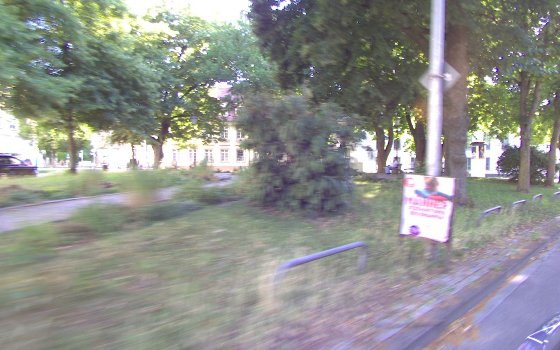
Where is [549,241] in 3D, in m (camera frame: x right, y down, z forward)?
(5.50, 1.29, 7.19)

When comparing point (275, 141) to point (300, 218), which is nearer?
point (300, 218)

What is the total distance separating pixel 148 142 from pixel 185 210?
934 inches

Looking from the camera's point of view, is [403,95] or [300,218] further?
[403,95]

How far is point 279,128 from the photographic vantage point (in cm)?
727

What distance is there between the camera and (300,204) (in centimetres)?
720

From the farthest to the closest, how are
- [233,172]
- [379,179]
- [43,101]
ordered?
1. [379,179]
2. [43,101]
3. [233,172]

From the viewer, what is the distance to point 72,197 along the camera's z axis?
8011 millimetres

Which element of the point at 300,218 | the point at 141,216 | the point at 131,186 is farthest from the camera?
the point at 300,218

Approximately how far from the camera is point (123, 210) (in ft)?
19.5

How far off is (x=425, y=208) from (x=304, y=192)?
2.49 metres

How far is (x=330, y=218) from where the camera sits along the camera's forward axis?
6904 mm

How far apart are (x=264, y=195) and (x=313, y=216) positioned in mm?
1101

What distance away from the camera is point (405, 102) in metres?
11.7

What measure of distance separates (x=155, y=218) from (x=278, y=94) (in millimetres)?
3555

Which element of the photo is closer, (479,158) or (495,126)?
(495,126)

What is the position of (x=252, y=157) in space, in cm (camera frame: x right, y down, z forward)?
(-59, -36, 715)

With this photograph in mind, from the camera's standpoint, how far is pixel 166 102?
2583 centimetres

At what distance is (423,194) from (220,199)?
14.4 ft

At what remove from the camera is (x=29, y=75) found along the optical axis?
12.2m

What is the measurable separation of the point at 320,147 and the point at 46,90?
430 inches

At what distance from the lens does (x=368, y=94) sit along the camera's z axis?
10.6 meters

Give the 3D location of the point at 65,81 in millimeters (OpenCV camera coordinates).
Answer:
(-8784, -3705, 13500)
